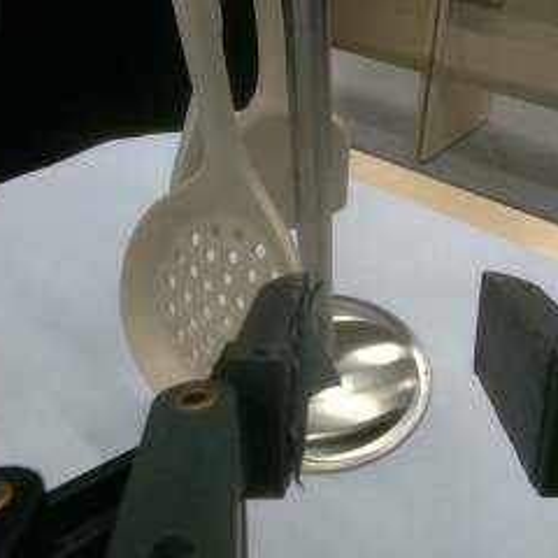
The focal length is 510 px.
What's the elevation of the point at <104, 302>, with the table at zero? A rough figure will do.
about 0 centimetres
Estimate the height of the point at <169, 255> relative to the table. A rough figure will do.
about 13 centimetres
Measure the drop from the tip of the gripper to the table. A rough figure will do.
about 19 centimetres
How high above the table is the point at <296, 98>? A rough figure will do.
about 18 centimetres
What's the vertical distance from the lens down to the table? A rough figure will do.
about 27 centimetres
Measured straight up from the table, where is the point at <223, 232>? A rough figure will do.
about 14 centimetres
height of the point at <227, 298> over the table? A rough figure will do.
about 12 centimetres
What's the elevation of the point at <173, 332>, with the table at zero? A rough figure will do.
about 9 centimetres
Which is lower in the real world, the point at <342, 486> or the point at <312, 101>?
the point at <342, 486>
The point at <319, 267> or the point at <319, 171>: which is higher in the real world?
the point at <319, 171>
